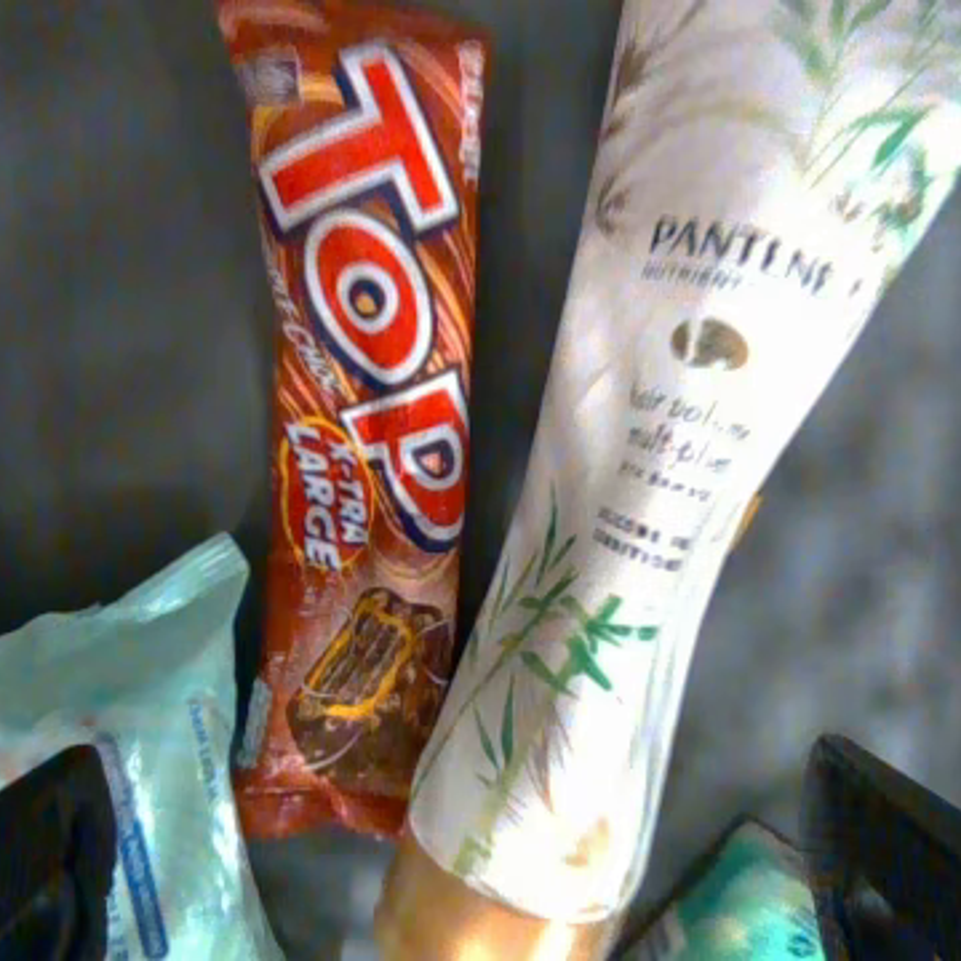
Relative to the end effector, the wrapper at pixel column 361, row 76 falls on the left.
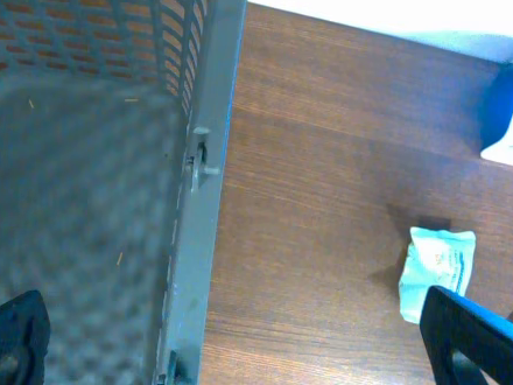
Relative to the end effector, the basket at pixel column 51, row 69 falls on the left.
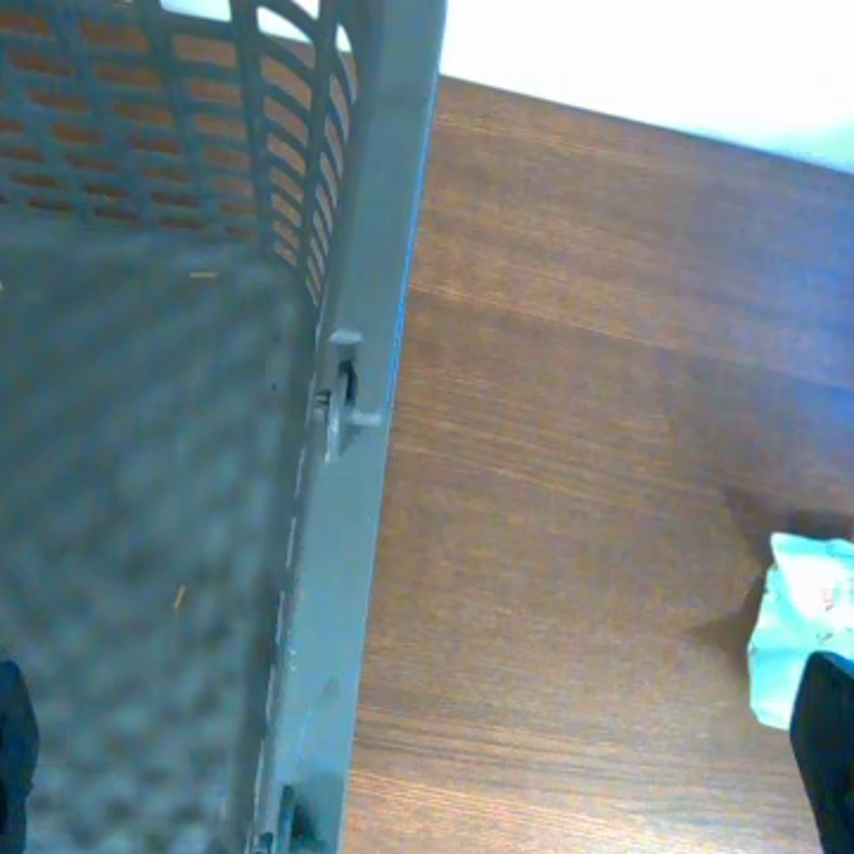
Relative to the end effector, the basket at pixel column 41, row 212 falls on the left.
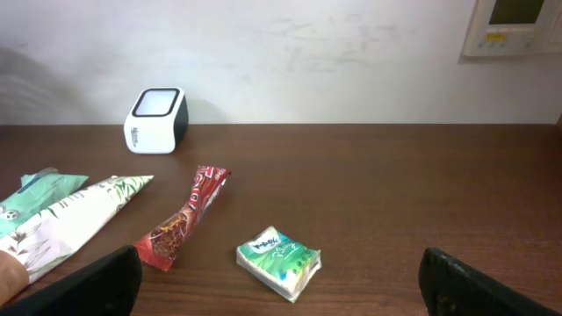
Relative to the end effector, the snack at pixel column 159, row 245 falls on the left.
